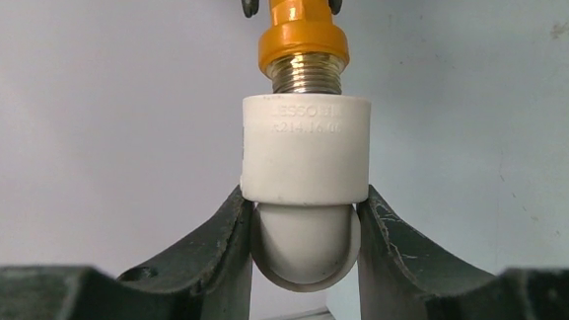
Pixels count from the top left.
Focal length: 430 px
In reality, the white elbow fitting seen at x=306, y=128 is 3.5 cm wide.
